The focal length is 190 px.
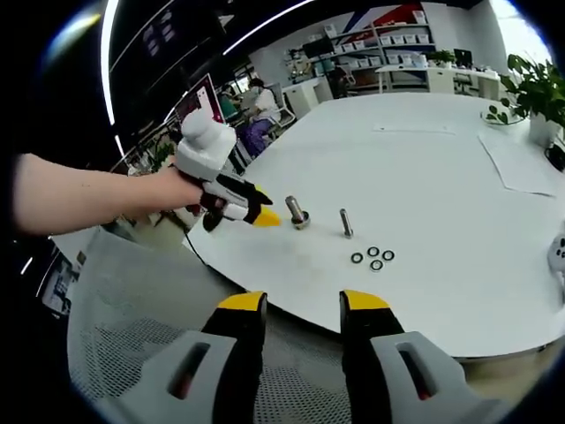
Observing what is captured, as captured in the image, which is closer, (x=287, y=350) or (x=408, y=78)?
(x=287, y=350)

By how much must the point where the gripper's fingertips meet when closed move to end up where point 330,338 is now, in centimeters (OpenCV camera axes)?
(3.5, 11.2, 7.2)

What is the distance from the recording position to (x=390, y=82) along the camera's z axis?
3.567 m

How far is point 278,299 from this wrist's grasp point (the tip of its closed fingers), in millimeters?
168

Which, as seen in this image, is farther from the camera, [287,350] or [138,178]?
[287,350]

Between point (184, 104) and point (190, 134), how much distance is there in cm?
79.6

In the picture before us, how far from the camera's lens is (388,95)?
2.641 feet

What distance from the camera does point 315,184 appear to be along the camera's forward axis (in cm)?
44.8

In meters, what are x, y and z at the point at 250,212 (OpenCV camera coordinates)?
(-0.063, 0.002, 0.256)

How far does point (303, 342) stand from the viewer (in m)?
0.207

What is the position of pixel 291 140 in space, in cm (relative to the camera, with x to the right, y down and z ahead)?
(-1.4, -28.9, 73.5)

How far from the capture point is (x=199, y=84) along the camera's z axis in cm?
57.7

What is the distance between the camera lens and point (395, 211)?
0.299 metres

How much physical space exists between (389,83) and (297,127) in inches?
185.45

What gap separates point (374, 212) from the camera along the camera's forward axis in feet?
1.038

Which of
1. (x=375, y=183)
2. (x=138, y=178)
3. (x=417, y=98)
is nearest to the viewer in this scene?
(x=138, y=178)

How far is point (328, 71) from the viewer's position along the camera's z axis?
3301mm

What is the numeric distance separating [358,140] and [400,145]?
0.138 m

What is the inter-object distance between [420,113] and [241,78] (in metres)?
5.834

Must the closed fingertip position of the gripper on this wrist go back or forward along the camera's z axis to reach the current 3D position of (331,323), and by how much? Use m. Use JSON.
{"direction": "forward", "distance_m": 0.084}

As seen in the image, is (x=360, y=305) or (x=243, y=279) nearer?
(x=360, y=305)

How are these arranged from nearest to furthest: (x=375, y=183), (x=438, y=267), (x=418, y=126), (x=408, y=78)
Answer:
(x=438, y=267), (x=375, y=183), (x=418, y=126), (x=408, y=78)

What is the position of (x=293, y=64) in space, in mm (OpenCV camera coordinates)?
(-44, -3873, 3842)

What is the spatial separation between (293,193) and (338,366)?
0.380 m

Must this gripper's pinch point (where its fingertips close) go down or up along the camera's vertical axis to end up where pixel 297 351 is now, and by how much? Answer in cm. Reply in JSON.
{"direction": "down", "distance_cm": 13.3}

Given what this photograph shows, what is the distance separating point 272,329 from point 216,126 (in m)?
0.284

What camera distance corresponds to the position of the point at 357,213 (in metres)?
0.332
